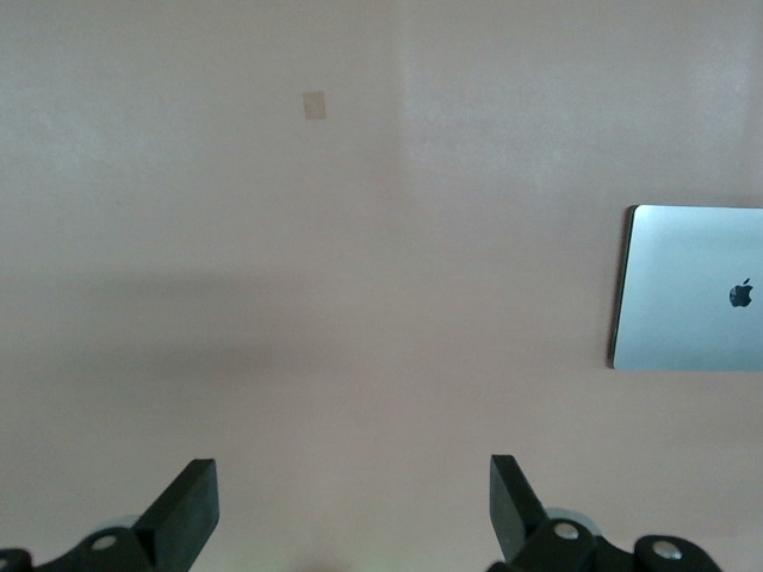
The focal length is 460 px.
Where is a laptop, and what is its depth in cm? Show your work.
Position in the image: (689, 304)
Edges: (686, 206), (686, 370)
Apparent size = 370 − 206 = 164 px
Actual size ≈ 21.1 cm
Depth = focal length × actual size / apparent size = 460 × 21.1 / 164 = 59.2 cm
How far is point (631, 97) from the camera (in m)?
0.527
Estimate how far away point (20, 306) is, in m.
0.541
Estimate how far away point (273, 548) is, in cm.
62.6
